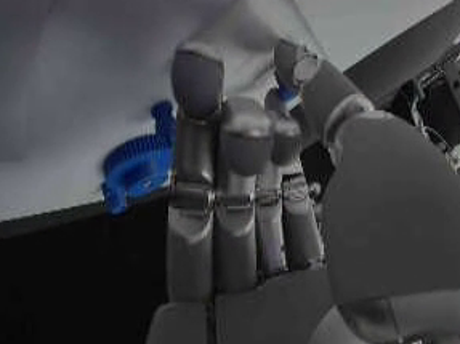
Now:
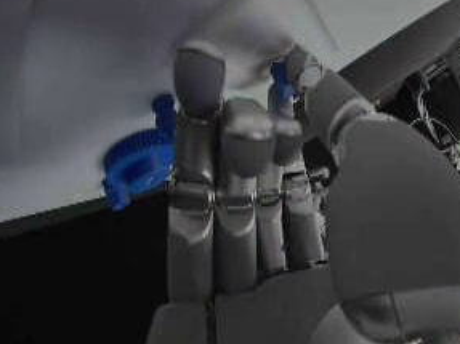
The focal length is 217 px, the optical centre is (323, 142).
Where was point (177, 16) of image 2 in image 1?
[176, 29]
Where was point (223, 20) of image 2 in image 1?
[219, 32]
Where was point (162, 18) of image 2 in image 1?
[163, 31]
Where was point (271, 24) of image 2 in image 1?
[264, 37]
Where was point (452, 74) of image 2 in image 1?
[446, 82]
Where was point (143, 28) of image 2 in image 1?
[145, 39]
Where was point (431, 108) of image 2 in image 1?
[426, 116]
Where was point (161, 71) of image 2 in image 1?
[160, 78]
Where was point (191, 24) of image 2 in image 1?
[189, 37]
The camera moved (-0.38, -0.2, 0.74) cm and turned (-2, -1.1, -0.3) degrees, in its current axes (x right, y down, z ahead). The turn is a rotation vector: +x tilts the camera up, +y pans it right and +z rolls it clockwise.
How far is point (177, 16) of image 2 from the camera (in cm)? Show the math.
Match in image 1: (176, 29)
Lens distortion: too large to triangulate
Depth ≈ 7.3 cm
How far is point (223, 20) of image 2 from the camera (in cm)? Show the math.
Match in image 1: (219, 32)
Lens distortion: too large to triangulate
Depth ≈ 9.2 cm
